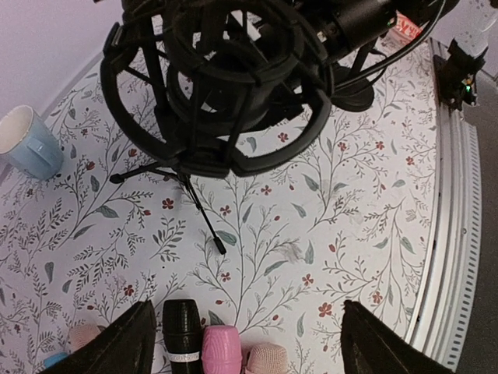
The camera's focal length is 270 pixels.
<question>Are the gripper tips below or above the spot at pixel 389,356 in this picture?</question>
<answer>Above</answer>
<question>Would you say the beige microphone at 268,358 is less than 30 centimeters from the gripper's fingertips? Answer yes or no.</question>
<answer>Yes</answer>
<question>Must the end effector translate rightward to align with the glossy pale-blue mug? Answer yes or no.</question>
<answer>No</answer>
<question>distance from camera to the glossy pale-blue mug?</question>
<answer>26.6 centimeters</answer>
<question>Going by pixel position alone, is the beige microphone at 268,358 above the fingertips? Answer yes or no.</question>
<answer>No</answer>
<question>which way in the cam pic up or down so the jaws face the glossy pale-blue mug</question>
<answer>Up</answer>
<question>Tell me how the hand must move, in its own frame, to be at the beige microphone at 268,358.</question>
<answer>2.3 centimeters to the right, then 18.3 centimeters down, then 7.5 centimeters forward</answer>
